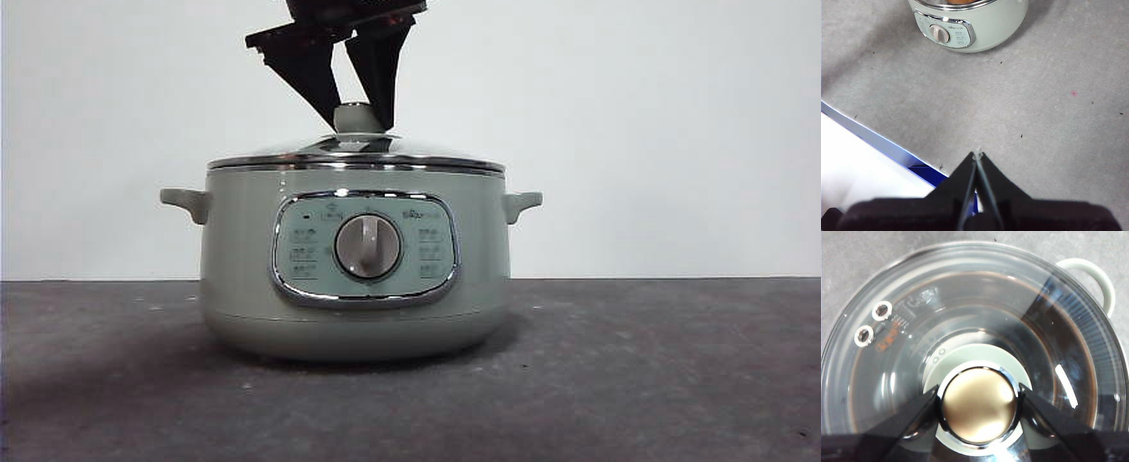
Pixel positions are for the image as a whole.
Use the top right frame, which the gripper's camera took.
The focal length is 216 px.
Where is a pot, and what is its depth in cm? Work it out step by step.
Location: (989, 29)
Edges: (918, 26), (1019, 26)
Apparent span = 1019 − 918 = 101 px
Physical span ≈ 20.3 cm
Depth = focal length × physical span / apparent span = 216 × 20.3 / 101 = 43.4 cm
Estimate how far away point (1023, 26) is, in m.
0.486
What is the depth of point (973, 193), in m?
0.113
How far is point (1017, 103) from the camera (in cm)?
43.2
